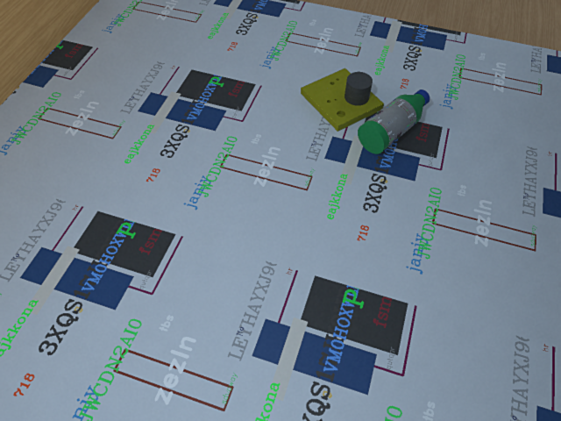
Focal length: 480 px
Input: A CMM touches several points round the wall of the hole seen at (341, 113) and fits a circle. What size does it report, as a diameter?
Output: 0.7 inches.
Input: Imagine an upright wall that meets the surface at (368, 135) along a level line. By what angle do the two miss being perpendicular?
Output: 90°.
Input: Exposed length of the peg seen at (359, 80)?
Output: 1.7 inches.
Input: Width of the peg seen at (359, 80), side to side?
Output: 1.9 inches.
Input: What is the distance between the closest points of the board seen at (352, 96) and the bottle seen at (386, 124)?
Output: 0.8 inches.
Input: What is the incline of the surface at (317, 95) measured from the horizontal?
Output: 0°.
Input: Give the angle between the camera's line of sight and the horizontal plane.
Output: 56°.
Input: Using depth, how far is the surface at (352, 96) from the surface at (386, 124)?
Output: 4.3 inches.
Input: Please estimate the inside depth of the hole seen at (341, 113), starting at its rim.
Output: 0.3 inches.
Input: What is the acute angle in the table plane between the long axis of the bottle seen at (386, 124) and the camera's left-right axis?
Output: 44°.
